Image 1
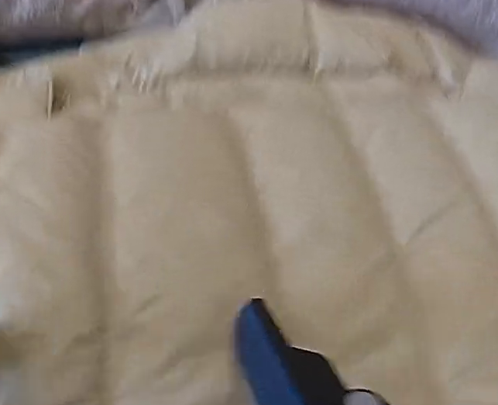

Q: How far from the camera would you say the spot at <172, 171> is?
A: 6.4 inches.
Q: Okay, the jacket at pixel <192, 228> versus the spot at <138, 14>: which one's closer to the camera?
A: The jacket at pixel <192, 228>.
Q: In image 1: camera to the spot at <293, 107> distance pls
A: 7.8 inches.
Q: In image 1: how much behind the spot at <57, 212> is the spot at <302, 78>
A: 2.6 inches.
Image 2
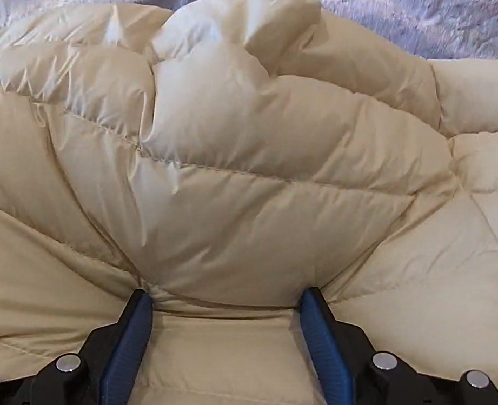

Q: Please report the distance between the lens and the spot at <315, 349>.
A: 3.7 inches.
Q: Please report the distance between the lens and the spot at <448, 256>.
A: 4.4 inches.
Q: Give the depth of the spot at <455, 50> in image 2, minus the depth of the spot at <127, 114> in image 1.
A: 4.0 inches.
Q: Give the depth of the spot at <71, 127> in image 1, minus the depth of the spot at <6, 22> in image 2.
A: -5.1 inches.
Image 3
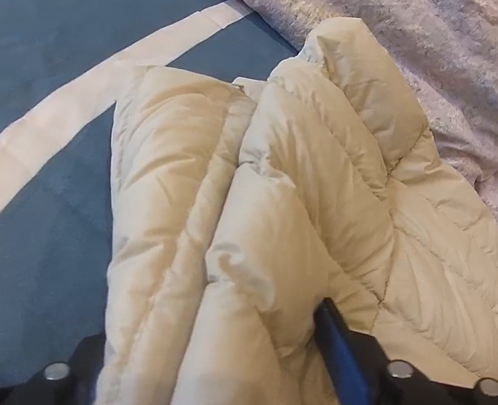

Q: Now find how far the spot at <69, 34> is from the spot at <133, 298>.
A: 6.9 inches.
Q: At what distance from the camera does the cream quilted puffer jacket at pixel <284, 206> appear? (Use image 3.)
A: 4.1 inches.
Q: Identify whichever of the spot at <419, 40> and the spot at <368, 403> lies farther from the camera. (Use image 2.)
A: The spot at <419, 40>.
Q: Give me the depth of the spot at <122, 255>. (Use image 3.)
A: 3.7 inches.
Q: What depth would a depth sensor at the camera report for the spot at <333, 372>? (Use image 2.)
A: 3.1 inches.
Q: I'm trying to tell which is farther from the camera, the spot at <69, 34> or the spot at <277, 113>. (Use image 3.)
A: The spot at <69, 34>.
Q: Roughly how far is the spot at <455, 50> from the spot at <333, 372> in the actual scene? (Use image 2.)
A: 14.0 inches.
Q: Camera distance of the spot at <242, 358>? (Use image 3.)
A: 3.1 inches.
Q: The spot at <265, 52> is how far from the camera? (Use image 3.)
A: 11.5 inches.
